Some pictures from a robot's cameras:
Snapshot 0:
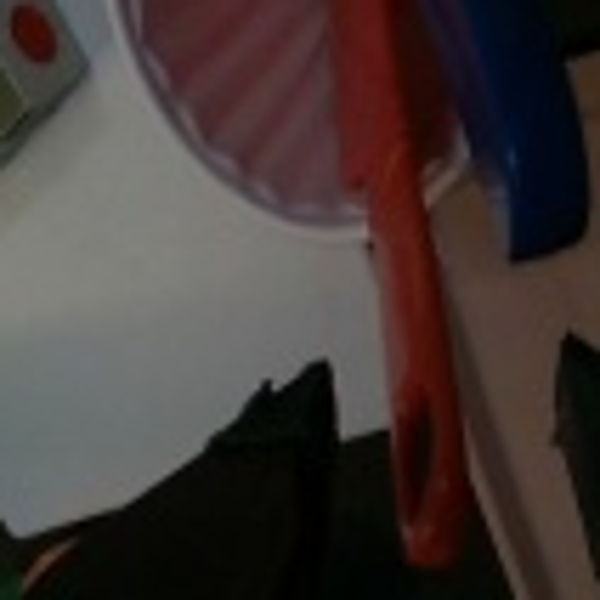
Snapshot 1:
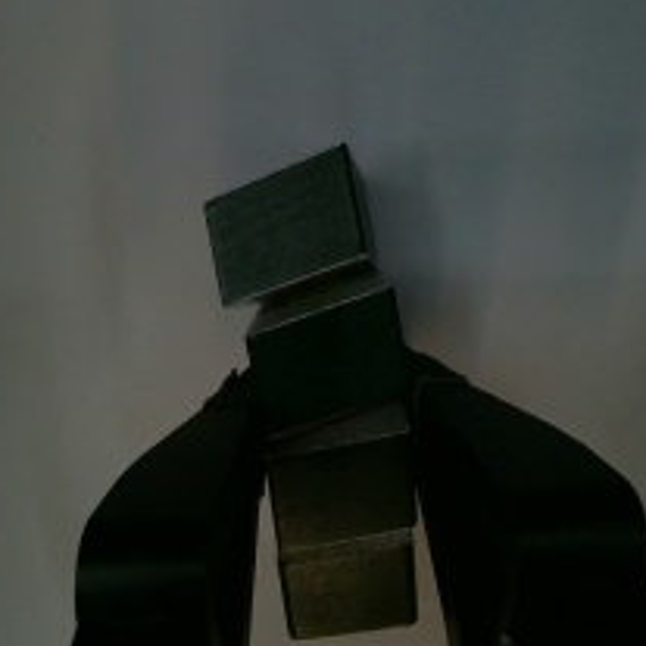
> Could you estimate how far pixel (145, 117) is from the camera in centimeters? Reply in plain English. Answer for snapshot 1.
Depth: 16.0 cm.
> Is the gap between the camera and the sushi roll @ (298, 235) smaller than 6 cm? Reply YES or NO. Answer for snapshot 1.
NO
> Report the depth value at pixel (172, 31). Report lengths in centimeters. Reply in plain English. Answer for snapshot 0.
It's about 22.6 cm away.
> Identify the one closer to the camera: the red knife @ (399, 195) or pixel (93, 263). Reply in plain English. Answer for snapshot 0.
That's the red knife @ (399, 195).
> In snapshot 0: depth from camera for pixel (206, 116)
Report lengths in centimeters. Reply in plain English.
Approximately 22.7 cm.
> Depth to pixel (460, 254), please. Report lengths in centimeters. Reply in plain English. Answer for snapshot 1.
14.8 cm.
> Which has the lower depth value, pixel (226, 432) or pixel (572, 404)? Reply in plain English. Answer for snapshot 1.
The nearer one is pixel (226, 432).
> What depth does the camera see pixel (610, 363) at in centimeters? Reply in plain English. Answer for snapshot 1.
Depth: 14.5 cm.
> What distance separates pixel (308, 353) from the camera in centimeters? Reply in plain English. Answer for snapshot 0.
The camera is 37.0 cm from pixel (308, 353).
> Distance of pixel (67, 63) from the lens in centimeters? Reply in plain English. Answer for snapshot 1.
16.3 cm from the camera.
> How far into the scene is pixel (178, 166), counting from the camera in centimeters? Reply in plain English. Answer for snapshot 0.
Somewhere near 36.2 cm.
